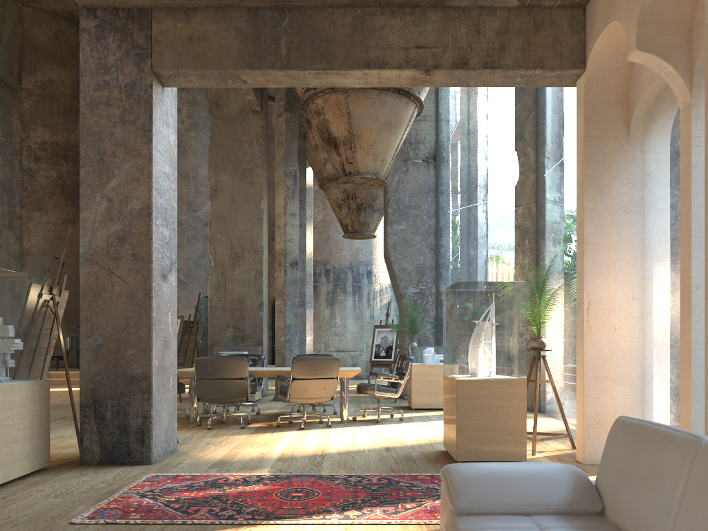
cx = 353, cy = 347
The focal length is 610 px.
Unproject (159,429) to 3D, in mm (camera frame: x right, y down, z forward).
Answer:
(-1699, 710, 5303)

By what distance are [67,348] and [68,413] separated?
8.65 metres

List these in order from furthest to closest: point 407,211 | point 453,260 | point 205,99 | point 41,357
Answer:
point 453,260 → point 41,357 → point 205,99 → point 407,211

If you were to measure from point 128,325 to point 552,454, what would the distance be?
3934 mm

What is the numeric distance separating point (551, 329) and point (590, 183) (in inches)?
792

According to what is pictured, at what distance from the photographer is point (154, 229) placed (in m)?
5.17

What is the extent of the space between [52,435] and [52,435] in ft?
0.18

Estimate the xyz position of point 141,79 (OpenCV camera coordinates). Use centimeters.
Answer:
(-179, -226, 512)

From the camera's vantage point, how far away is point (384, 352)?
1447cm

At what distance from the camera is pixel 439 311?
2510cm

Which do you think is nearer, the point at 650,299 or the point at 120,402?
the point at 120,402

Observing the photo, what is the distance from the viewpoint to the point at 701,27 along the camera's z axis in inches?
160

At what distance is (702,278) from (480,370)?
30152 millimetres

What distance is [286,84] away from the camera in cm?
538

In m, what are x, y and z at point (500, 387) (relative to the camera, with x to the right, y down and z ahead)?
(1.23, 0.34, 5.11)

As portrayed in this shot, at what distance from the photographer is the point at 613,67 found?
5086 mm

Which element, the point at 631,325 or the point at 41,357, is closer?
the point at 631,325

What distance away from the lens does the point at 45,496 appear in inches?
158

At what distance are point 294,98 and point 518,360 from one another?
53294 millimetres

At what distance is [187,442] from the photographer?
20.8 feet

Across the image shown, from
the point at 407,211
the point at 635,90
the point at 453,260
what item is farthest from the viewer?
the point at 453,260

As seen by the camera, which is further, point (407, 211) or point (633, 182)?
point (407, 211)

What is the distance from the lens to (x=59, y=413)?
9.16 meters
